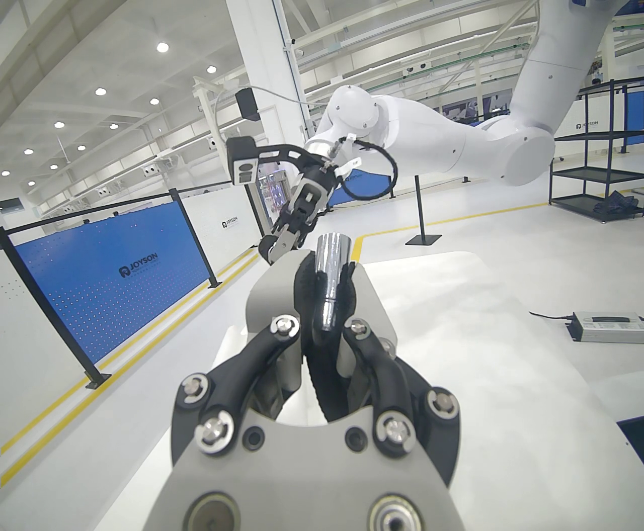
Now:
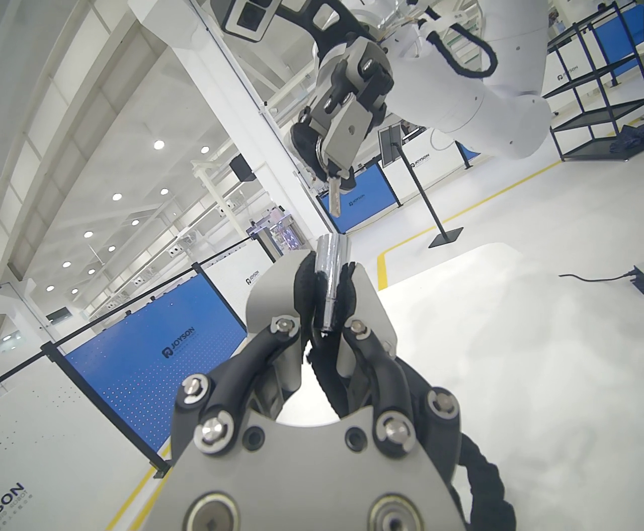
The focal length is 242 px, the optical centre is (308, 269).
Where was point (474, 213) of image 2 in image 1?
[455, 225]
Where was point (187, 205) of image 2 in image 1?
[176, 124]
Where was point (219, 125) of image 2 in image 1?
[235, 47]
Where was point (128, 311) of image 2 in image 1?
[85, 219]
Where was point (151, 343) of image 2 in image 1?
[109, 258]
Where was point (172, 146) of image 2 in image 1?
[176, 54]
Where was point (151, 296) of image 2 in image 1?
[114, 211]
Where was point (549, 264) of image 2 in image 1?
[503, 289]
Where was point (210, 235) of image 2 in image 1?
[193, 165]
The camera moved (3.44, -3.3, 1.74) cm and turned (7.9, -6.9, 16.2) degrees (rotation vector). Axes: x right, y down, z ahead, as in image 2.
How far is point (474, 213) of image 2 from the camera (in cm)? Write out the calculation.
Match in image 1: (455, 225)
Lens distortion: small
Corrected for the turn = (455, 225) rotated by (-7.9, 6.9, -16.2) degrees = (478, 211)
Parallax in x = 478 - 474 = 4 px, too small to triangulate
Estimated depth: about 252.2 cm
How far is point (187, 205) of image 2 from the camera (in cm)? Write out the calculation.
Match in image 1: (176, 124)
Lens distortion: small
Corrected for the turn = (176, 124) rotated by (-7.9, 6.9, -16.2) degrees = (191, 206)
Parallax in x = 191 - 187 = 4 px, too small to triangulate
Estimated depth: about 592.8 cm
